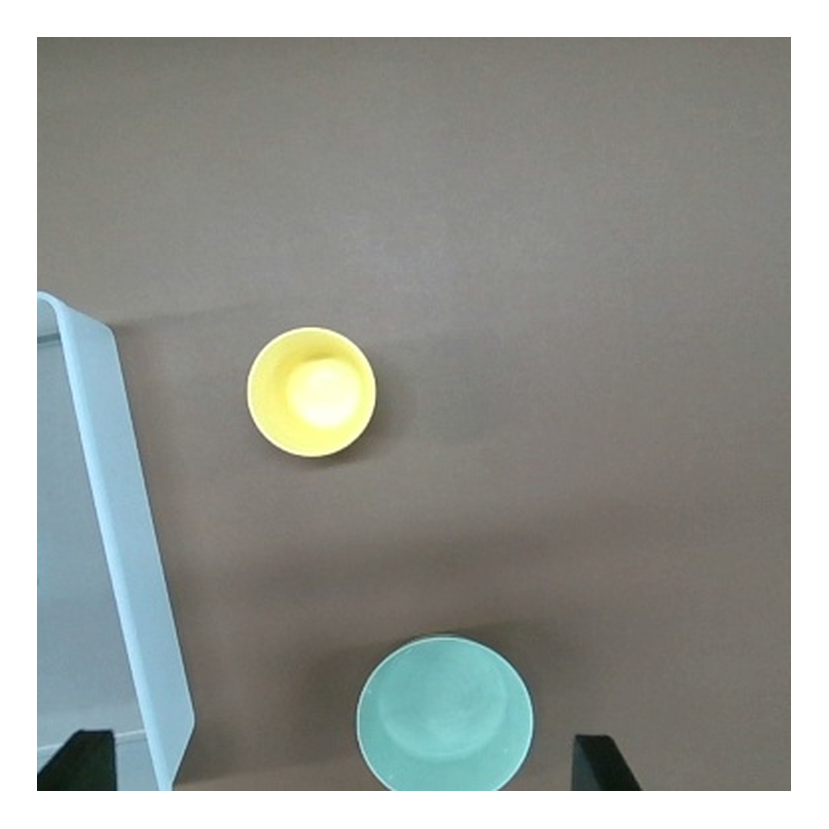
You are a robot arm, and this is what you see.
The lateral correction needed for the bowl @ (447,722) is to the right.
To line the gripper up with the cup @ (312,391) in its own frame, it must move 7.3 centimeters up.
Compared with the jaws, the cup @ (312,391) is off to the left.
